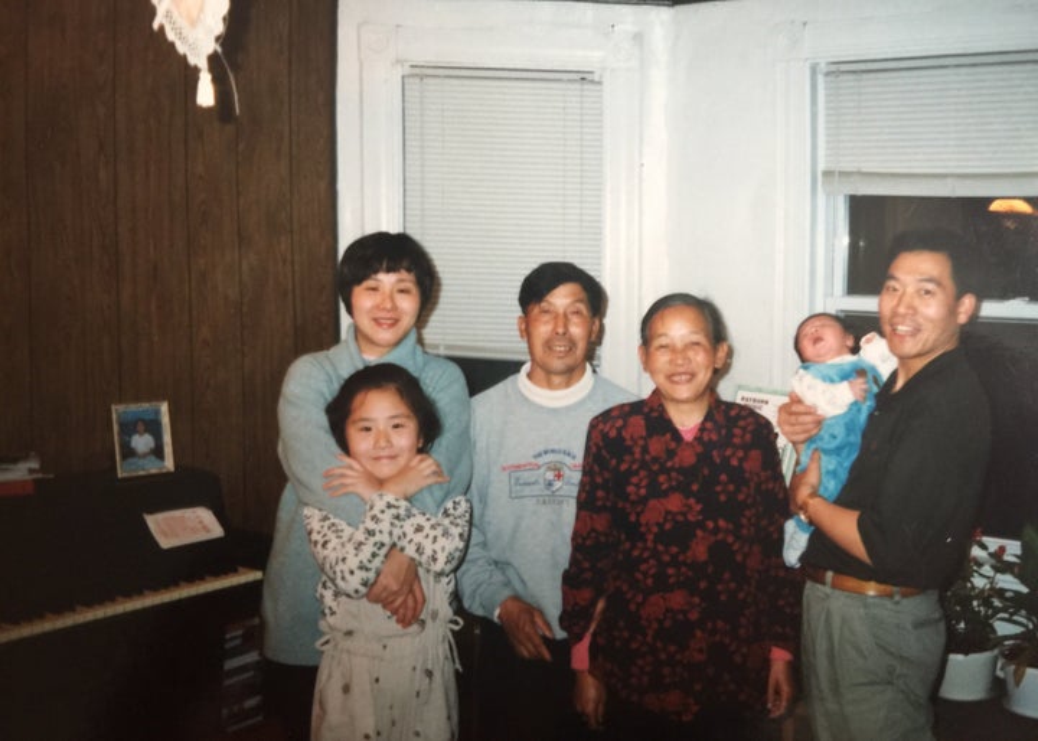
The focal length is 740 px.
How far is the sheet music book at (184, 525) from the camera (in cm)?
212.3
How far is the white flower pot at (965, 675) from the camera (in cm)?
223.8
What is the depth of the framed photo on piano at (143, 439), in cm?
224.4
